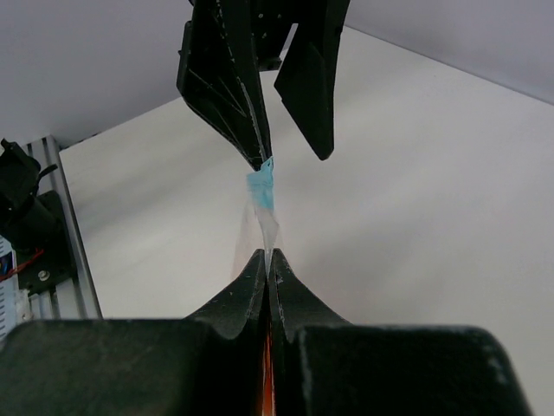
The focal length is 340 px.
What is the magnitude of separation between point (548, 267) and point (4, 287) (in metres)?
0.657

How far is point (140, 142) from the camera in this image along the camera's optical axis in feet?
2.081

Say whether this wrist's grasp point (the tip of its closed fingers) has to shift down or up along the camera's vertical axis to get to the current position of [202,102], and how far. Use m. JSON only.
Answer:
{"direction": "up", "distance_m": 0.091}

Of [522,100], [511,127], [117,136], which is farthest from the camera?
[117,136]

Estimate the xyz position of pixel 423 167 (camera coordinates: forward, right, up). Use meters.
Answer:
(0.474, 0.206, 0.061)

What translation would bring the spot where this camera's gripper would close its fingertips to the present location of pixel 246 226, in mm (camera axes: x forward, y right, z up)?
(308, -37, -1)

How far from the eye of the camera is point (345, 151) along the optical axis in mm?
523

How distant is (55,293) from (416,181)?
1.639 ft

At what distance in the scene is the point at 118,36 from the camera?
2.177ft

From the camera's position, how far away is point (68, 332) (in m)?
0.033

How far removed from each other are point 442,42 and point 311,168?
1.297 ft

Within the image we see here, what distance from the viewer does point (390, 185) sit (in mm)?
462

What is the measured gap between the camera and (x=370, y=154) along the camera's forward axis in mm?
509

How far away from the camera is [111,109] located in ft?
2.425

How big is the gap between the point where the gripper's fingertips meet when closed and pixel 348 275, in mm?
255

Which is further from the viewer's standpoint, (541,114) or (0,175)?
(541,114)

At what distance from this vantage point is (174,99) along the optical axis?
0.794 metres

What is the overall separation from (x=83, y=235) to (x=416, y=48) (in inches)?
28.16

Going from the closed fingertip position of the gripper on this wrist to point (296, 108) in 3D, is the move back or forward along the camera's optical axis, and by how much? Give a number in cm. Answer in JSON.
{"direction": "forward", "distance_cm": 9.8}

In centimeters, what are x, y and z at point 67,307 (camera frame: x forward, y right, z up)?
(41.8, -26.1, -12.0)

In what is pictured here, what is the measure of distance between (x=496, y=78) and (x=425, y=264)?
0.428 metres

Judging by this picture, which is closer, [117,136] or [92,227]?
[92,227]

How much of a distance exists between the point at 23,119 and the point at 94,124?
126mm

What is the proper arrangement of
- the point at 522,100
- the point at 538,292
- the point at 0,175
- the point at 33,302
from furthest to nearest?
the point at 522,100, the point at 33,302, the point at 0,175, the point at 538,292

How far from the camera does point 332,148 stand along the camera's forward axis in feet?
0.769

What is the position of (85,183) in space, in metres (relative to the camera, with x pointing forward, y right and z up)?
(0.580, -0.330, 0.048)

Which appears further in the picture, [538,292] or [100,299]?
[100,299]
